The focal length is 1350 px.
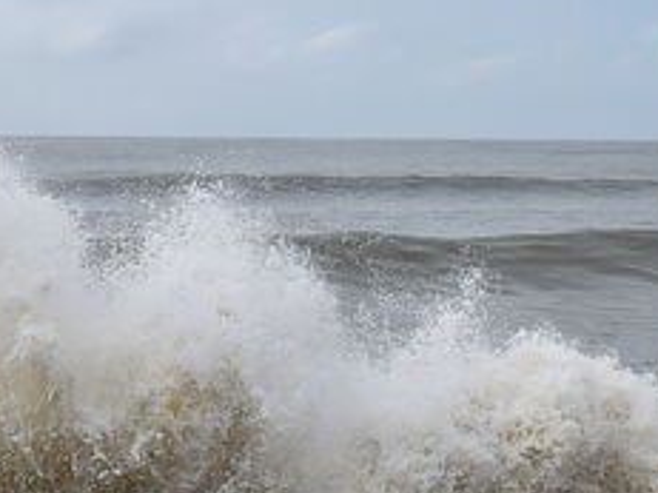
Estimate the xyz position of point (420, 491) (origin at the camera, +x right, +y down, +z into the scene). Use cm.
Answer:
(42, 113, 625)

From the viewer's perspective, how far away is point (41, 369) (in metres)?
5.99

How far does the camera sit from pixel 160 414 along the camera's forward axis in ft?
19.7

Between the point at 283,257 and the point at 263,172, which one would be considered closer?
the point at 283,257

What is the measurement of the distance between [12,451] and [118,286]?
108 cm

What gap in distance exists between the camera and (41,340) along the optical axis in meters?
5.95

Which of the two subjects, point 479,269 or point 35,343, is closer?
point 35,343

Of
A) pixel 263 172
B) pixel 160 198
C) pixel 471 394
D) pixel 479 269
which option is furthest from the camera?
pixel 263 172

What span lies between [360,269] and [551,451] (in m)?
12.2

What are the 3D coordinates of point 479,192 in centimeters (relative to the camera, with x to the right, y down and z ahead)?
(396, -142, 3617)

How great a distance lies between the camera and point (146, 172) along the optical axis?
142ft

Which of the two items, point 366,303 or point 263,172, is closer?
point 366,303

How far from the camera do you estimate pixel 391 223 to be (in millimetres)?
25901

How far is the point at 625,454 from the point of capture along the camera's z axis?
22.5ft

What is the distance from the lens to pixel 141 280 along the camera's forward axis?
22.0 ft

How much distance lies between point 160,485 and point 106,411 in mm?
409

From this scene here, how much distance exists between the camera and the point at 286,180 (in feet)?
133

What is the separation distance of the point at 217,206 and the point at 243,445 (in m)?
1.81

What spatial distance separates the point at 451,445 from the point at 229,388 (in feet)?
3.64

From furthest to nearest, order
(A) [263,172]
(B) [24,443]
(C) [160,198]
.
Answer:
(A) [263,172], (C) [160,198], (B) [24,443]

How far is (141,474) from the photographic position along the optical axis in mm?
5888

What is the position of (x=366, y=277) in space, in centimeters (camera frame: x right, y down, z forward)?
(48, 42, 1808)

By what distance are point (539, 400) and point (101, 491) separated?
2.30 metres
